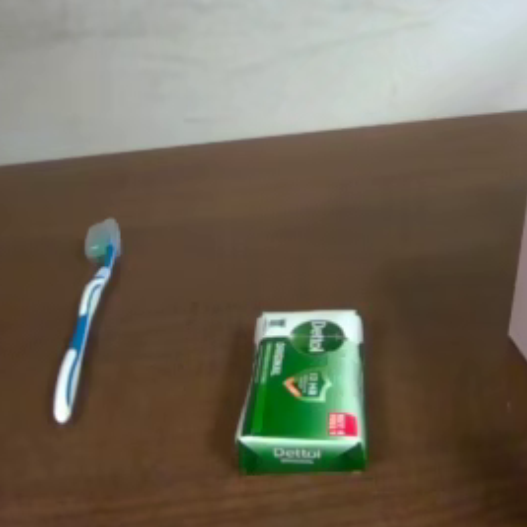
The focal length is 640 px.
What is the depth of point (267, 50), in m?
0.590
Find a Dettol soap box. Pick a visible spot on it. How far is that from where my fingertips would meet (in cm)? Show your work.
Where the fingertips would meet: at (242, 443), depth ≈ 9.5 cm
Dettol soap box: at (301, 429), depth ≈ 27.9 cm
Forward = object depth − fingertip depth = 27.9 − 9.5 = 18.4 cm
Right of the fingertips ≈ 2.4 cm
Down from the fingertips ≈ 5.9 cm
Total distance = √(forward² + right² + down²) = √(18.4² + 2.4² + 5.9²) = 19.5 cm
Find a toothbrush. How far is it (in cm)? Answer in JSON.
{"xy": [103, 245], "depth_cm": 45.9}
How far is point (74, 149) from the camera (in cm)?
63.5
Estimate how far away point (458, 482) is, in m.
0.278
